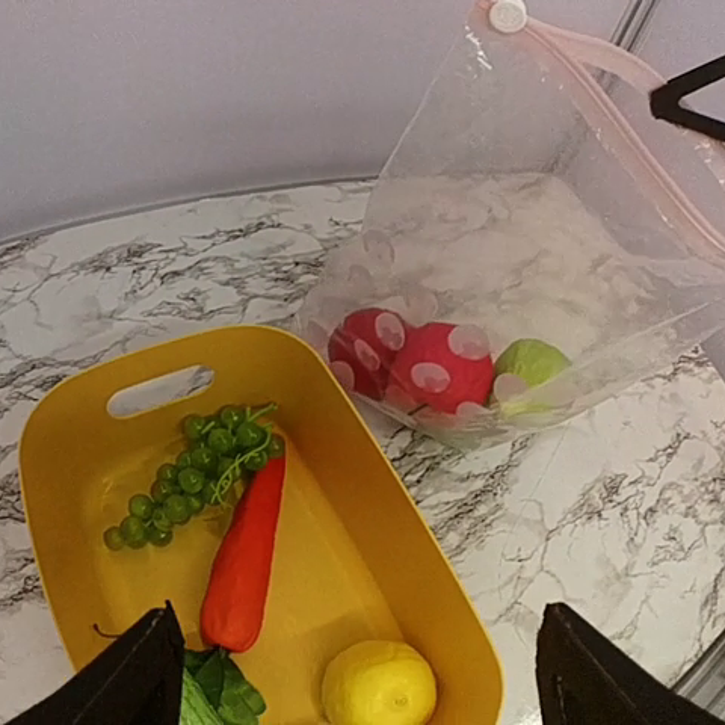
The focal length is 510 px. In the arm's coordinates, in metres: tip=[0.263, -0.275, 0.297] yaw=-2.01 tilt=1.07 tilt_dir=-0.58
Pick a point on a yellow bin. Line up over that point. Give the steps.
Yellow bin: pixel (363, 573)
Going straight down, the gripper lands at: (268, 673)
Error right in the image ≈ 0.068 m
Error up in the image ≈ 0.079 m
Image right, in the arm's axes = (cos(yaw), sin(yaw)) = (cos(-2.01), sin(-2.01)) = (-0.425, -0.905)
Image up, in the arm's axes = (-sin(yaw), cos(yaw)) = (0.905, -0.425)
Move = error right · image right + error up · image up = 0.068 · (-0.425, -0.905) + 0.079 · (0.905, -0.425) = (0.043, -0.095) m
New position = tip + move = (0.263, -0.275) + (0.043, -0.095) = (0.306, -0.370) m
Distance to move = √(0.043² + (-0.095)²) = 0.104 m
Already lined up (within 0.02 m)? 0.104 ≥ 0.02, so no
